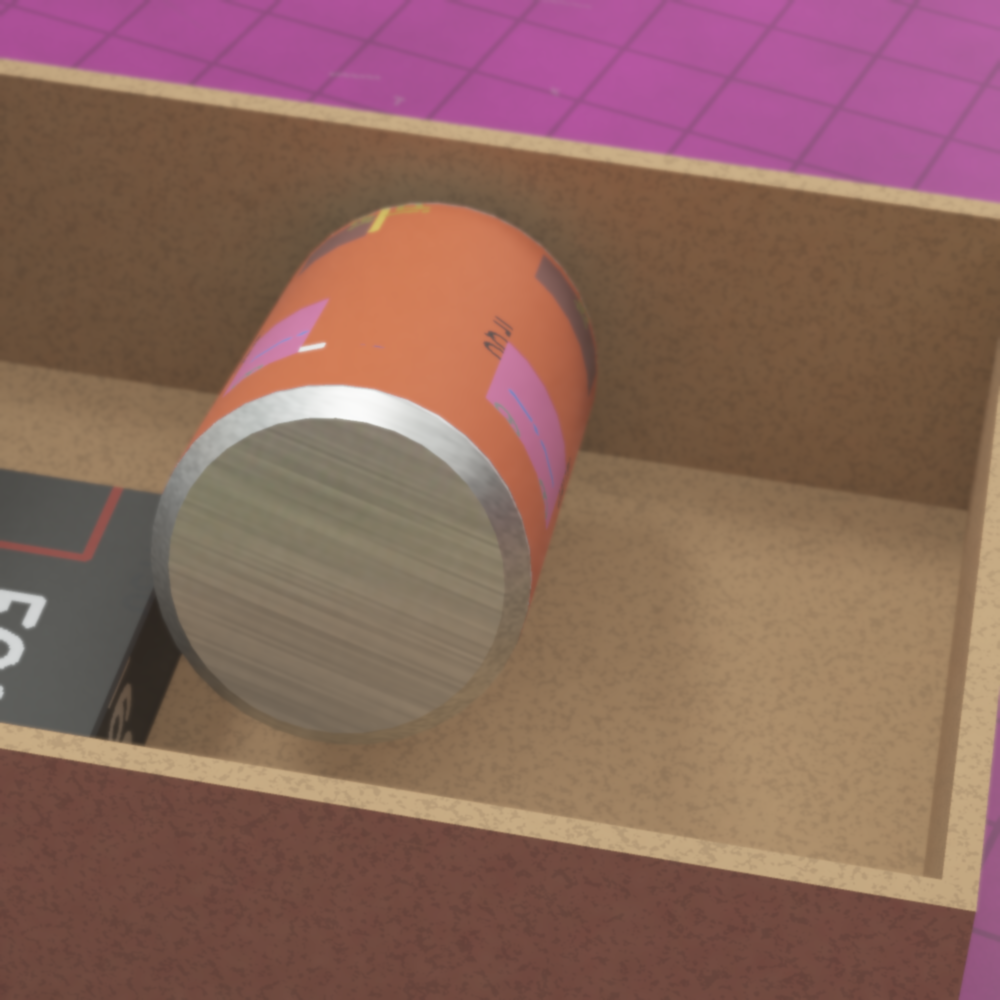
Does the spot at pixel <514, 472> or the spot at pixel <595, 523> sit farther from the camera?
spot at pixel <595, 523>

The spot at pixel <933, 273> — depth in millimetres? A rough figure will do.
684

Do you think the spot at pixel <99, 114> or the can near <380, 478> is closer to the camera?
can near <380, 478>

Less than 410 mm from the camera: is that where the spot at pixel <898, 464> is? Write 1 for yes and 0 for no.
0

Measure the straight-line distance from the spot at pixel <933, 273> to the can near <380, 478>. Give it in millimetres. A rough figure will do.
156

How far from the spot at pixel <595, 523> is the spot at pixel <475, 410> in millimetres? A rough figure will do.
121

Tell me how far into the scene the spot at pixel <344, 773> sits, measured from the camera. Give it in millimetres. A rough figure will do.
643

